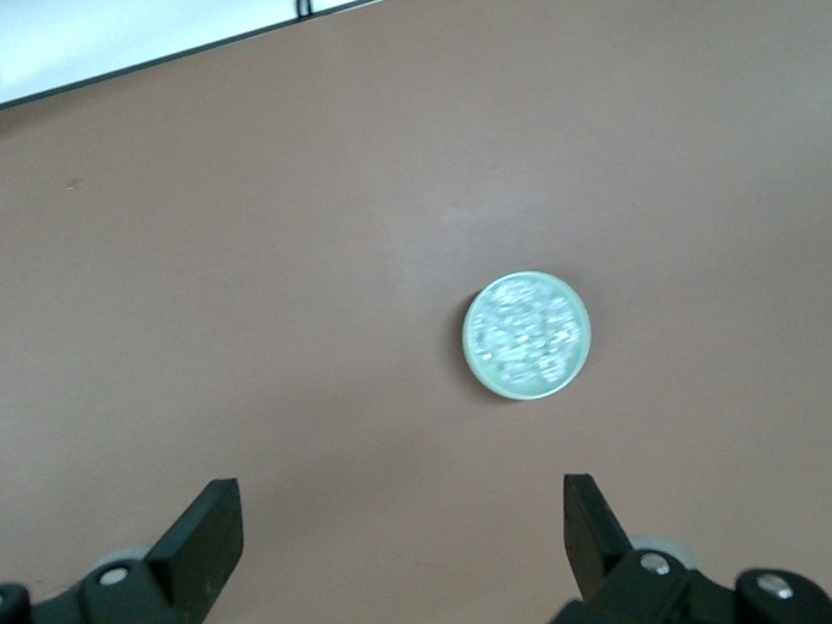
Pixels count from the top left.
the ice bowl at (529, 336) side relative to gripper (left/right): right
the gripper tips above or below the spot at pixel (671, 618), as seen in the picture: above
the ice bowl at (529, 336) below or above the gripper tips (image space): above
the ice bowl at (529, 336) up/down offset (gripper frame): down: 4.4 centimeters
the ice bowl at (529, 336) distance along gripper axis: 42.9 centimeters
